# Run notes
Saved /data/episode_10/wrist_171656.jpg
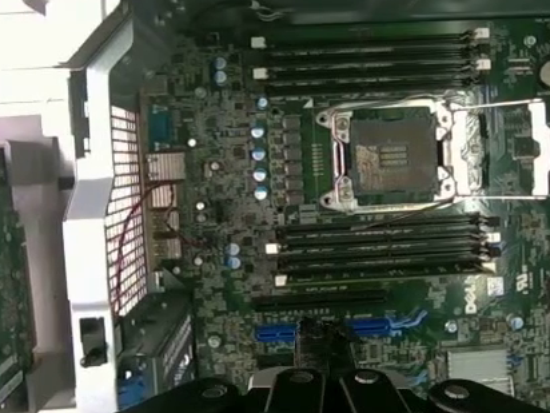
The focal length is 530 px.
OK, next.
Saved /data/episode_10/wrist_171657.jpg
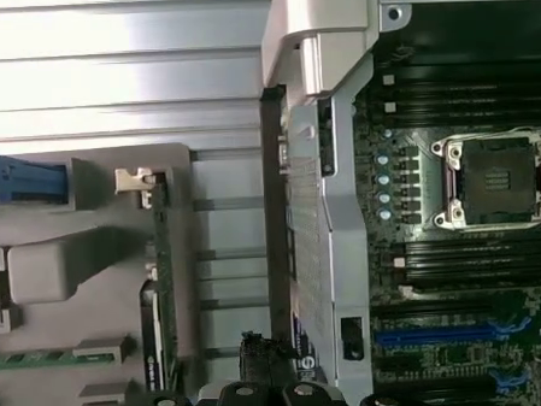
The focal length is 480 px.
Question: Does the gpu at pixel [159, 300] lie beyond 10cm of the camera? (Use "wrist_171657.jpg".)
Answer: yes

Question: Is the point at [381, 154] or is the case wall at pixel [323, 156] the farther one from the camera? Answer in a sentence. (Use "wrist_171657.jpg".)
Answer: The more distant is the point at [381, 154].

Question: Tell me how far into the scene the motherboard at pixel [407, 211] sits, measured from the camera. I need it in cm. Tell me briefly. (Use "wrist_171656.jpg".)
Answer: About 36cm from the camera.

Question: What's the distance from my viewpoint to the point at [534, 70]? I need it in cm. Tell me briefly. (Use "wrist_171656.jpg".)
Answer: Close to 35cm.

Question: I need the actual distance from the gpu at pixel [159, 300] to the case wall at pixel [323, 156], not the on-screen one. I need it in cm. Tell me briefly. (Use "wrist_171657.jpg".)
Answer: ~14cm

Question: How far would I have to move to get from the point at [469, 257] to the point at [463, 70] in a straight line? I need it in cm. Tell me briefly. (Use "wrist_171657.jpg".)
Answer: About 14cm, straight-line.

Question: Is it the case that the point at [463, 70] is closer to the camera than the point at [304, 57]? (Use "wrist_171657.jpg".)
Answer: no

